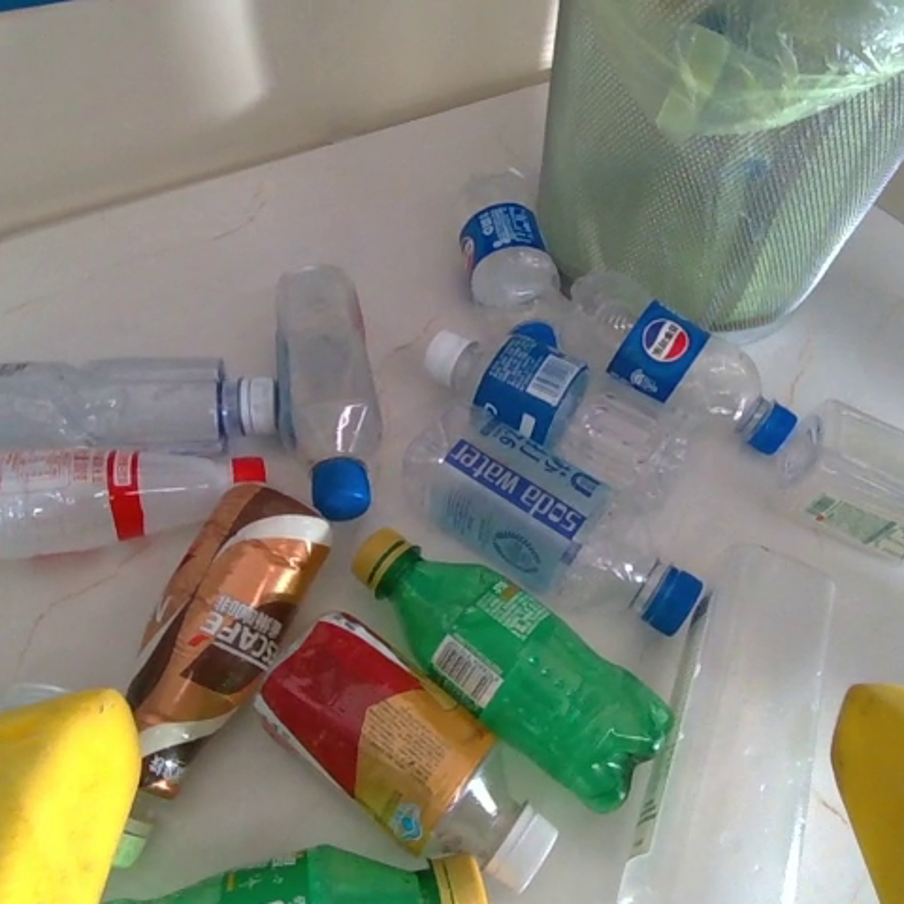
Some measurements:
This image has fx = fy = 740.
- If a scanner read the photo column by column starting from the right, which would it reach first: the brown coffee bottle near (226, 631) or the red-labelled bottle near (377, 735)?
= the red-labelled bottle
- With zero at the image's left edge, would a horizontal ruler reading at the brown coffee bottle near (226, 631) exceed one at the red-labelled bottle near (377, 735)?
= no
